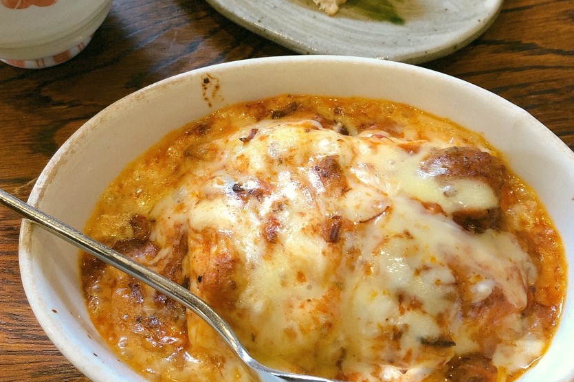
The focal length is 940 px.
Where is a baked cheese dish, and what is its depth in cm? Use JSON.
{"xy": [328, 253], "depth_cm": 29.4}
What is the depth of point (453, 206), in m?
0.305
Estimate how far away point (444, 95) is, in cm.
34.1
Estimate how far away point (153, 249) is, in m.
0.326
